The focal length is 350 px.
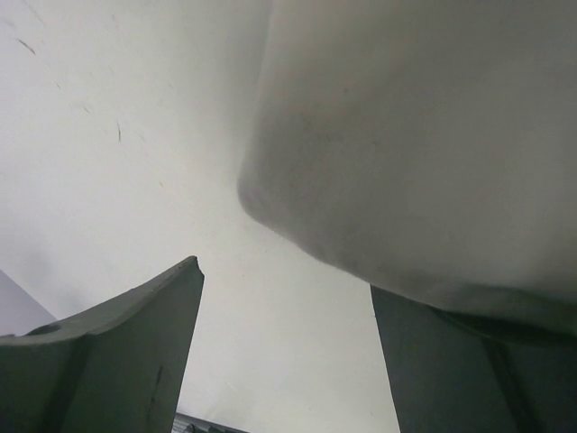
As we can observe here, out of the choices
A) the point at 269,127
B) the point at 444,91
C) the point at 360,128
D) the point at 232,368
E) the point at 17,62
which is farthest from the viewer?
the point at 232,368

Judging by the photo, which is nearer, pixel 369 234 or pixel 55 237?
pixel 369 234

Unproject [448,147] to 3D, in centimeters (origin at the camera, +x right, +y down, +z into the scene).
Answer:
(4.4, -2.0, 9.6)

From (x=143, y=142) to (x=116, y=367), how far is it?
149 mm

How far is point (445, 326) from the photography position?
7.9cm

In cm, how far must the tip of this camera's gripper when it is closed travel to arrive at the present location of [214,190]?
6.6

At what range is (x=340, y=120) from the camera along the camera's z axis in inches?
4.46

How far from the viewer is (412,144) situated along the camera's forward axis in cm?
10.1

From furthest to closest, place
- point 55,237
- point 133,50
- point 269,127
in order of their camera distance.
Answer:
point 55,237
point 133,50
point 269,127

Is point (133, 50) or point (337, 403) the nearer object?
point (133, 50)

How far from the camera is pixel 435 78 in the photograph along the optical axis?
0.294 feet

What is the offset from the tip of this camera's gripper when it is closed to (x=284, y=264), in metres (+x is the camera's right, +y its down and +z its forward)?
(-0.001, 0.007, 0.049)

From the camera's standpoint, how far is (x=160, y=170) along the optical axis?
204 mm

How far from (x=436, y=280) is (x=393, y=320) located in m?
0.021

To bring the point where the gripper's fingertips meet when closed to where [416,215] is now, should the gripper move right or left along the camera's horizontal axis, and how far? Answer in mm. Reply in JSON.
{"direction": "right", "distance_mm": 40}

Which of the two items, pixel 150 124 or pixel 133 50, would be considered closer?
pixel 133 50

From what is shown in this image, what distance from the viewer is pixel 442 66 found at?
0.087 meters

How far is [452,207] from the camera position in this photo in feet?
0.331

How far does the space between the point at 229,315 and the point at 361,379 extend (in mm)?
112

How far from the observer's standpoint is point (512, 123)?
8.4 cm

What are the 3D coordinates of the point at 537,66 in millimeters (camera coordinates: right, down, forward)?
(54, -34, 76)

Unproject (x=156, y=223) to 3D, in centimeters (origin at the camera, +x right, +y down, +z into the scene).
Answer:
(-9.4, 0.1, 24.7)

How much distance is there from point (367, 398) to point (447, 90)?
0.746 ft

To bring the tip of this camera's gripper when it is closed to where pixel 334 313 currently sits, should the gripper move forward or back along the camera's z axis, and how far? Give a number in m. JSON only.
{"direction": "forward", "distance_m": 0.054}

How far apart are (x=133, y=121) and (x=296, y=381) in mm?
236

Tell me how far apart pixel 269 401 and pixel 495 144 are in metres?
0.359

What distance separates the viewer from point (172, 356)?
0.110 metres
